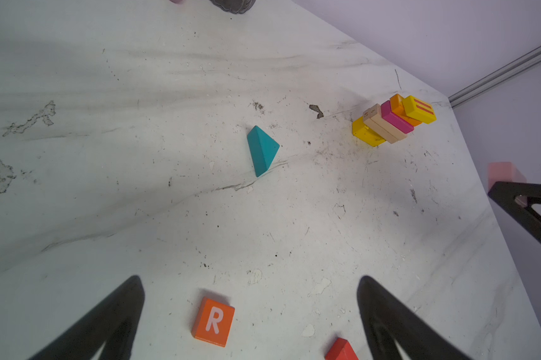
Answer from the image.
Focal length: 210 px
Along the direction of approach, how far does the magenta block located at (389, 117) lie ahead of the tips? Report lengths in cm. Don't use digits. twenty-nine centimetres
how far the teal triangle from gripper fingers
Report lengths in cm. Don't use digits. nineteen centimetres
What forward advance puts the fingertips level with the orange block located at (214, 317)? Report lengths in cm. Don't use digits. six centimetres
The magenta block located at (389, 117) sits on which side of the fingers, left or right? right
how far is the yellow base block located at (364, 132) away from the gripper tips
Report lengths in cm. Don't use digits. thirty-eight centimetres
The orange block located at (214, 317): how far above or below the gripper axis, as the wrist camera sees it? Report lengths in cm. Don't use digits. eleven centimetres down
